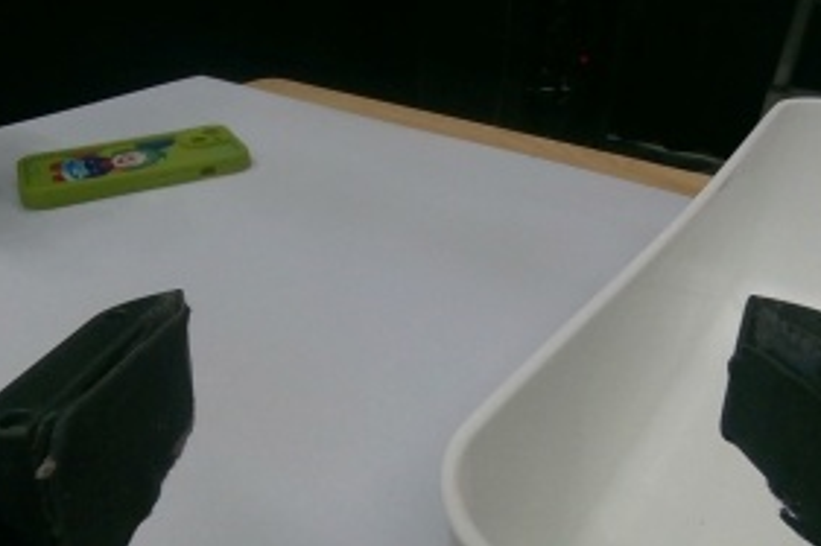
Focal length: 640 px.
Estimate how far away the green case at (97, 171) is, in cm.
41.3
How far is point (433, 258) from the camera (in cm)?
34.7
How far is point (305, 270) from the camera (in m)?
0.338
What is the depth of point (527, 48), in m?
1.590
